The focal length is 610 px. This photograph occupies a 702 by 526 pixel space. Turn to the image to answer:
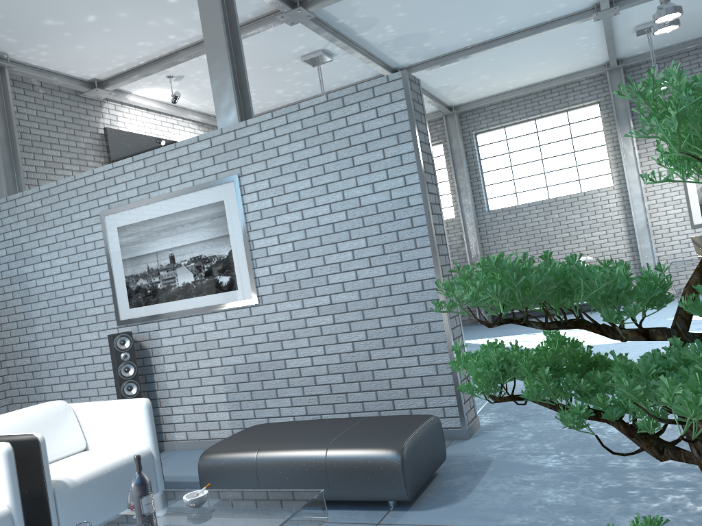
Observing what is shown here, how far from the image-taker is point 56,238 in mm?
5586

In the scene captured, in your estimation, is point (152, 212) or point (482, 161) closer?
point (152, 212)

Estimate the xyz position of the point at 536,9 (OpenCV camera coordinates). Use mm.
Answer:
(2221, -3034, 7282)

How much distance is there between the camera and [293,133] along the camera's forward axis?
14.7 feet

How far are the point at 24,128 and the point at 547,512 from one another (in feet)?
21.0

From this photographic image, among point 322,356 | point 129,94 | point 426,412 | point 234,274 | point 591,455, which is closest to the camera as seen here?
point 591,455

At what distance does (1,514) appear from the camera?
2.85 m

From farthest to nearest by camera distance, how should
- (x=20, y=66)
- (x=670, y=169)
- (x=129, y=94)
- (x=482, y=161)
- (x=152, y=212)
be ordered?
1. (x=482, y=161)
2. (x=129, y=94)
3. (x=20, y=66)
4. (x=152, y=212)
5. (x=670, y=169)

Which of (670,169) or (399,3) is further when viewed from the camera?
(399,3)

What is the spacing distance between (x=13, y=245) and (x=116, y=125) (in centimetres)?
252

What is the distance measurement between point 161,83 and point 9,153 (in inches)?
85.7

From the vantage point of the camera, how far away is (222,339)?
4833 mm

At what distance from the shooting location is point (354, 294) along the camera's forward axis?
4.32m

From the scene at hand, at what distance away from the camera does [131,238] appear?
5.17 m

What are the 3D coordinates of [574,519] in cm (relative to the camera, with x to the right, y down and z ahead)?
(95, 109, 259)

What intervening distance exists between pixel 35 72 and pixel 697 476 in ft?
22.8

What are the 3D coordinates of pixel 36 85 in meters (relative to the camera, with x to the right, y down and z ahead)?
(-3.51, -1.99, 6.80)

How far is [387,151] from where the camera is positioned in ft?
13.7

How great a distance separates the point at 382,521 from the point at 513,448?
1139 millimetres

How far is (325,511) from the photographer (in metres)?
2.59

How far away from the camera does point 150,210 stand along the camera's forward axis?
5.07m

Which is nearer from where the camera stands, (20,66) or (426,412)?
(426,412)

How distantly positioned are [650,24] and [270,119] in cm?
646
